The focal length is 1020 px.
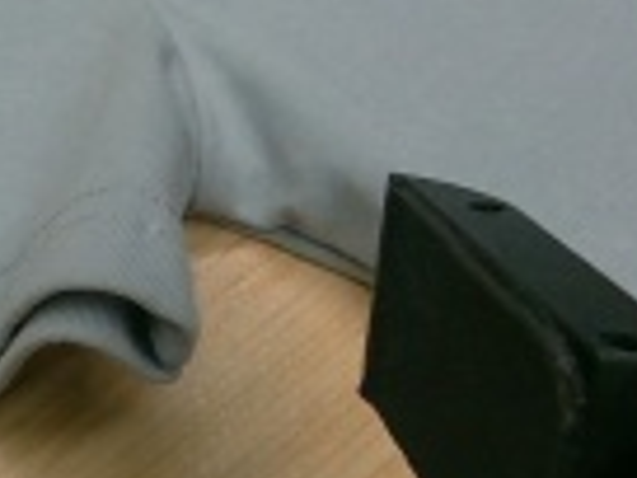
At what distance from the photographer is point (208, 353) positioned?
152mm

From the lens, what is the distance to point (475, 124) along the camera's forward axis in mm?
184

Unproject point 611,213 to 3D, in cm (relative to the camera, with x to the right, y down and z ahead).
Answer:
(4.4, -0.4, 17.8)

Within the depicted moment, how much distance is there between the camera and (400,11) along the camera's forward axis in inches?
7.67

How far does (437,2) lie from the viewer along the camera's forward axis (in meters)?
0.20

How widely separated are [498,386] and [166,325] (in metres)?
0.05

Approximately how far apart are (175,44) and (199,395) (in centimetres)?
6.7

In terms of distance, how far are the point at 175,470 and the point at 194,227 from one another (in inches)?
1.64

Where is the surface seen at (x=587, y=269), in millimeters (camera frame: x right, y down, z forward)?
(22, 3, 94)

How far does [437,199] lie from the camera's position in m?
0.11

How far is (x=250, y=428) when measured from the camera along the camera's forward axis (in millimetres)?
146

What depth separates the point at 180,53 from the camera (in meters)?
0.17

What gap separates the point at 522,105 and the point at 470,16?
2.1 cm

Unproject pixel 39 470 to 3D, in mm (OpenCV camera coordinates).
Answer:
(-38, 32, 137)

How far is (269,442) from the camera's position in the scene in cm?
14.6

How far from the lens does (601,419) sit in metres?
0.08
